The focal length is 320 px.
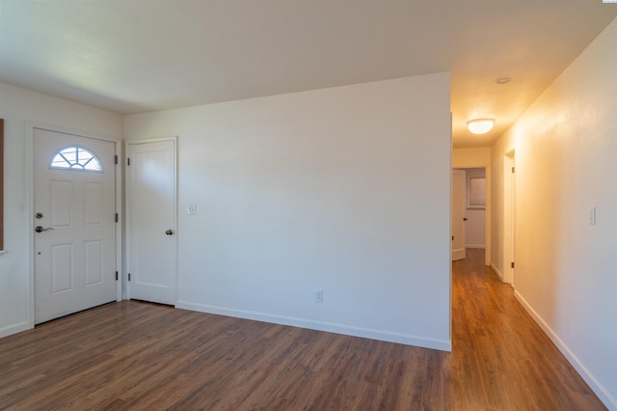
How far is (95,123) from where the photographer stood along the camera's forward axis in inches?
154

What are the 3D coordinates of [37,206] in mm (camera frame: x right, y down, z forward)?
(-2854, 15, 3361)

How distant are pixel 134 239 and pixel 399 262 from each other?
3.40 metres

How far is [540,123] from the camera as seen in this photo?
3.36 m

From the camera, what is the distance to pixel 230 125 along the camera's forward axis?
12.0 ft

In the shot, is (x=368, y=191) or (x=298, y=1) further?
(x=368, y=191)

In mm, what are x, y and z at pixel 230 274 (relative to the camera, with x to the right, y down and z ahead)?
(-893, 793, 3678)

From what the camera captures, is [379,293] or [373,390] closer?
[373,390]

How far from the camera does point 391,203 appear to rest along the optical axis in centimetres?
297

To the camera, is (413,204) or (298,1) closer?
(298,1)

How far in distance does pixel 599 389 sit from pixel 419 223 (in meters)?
1.60

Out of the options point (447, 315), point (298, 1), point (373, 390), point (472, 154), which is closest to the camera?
point (298, 1)

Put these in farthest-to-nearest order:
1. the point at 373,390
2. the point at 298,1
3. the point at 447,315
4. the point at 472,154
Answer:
the point at 472,154 → the point at 447,315 → the point at 373,390 → the point at 298,1

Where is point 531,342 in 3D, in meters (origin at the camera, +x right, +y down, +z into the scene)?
(2.08, 1.27, 2.98)

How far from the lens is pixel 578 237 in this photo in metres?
2.46

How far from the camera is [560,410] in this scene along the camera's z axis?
6.59ft

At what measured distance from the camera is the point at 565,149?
8.91 ft

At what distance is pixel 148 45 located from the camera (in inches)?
92.1

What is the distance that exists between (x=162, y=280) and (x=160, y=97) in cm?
221

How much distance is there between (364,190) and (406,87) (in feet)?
3.31

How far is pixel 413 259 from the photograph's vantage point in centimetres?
291

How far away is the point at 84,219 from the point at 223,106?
214 centimetres

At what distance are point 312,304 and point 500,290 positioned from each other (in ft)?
10.00
